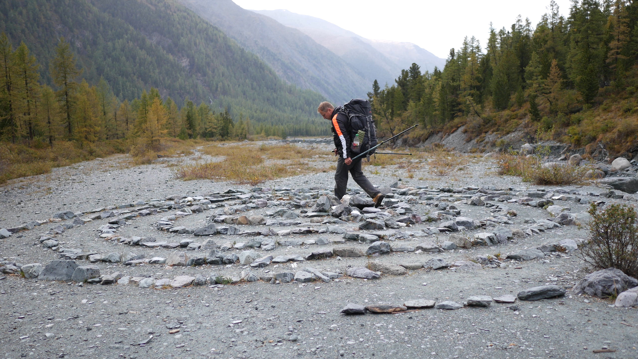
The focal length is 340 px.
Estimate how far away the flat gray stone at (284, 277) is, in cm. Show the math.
Endpoints: (273, 276), (294, 277)
True span ≈ 31.6 cm
Span in pixels = sqrt((294 - 273)^2 + (277 - 276)^2) = 21 px
Distance from the camera = focal length * true span / span in pixels = 340 * 31.6 / 21 = 511.6 cm
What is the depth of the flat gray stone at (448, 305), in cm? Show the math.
Endpoints: (436, 304), (463, 306)
True span ≈ 31.9 cm
Span in pixels = sqrt((463 - 436)^2 + (306 - 304)^2) = 27 px
Distance from the camera = focal length * true span / span in pixels = 340 * 31.9 / 27 = 401.7 cm
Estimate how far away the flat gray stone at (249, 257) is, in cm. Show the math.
Endpoints: (238, 259), (261, 254)
True span ≈ 43.0 cm
Span in pixels = sqrt((261 - 238)^2 + (259 - 254)^2) = 24 px
Distance from the camera = focal length * true span / span in pixels = 340 * 43.0 / 24 = 609.2 cm
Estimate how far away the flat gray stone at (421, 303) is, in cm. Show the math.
Endpoints: (403, 304), (435, 303)
True span ≈ 38.4 cm
Span in pixels = sqrt((435 - 403)^2 + (304 - 303)^2) = 32 px
Distance from the camera = focal length * true span / span in pixels = 340 * 38.4 / 32 = 408.0 cm
